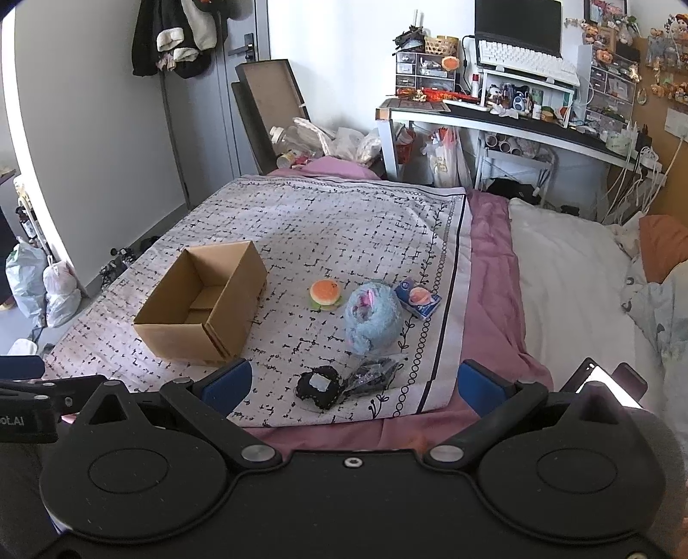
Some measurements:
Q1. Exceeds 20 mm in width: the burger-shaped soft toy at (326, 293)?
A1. Yes.

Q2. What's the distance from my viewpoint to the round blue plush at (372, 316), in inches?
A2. 17.2 in, roughly.

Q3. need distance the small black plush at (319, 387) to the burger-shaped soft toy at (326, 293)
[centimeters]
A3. Straight line: 16.8 cm.

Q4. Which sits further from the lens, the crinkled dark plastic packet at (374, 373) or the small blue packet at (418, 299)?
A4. The small blue packet, by depth.

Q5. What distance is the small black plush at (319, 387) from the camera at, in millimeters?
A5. The depth is 391 mm.

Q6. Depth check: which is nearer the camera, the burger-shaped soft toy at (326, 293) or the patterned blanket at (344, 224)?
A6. The closer one is the burger-shaped soft toy.

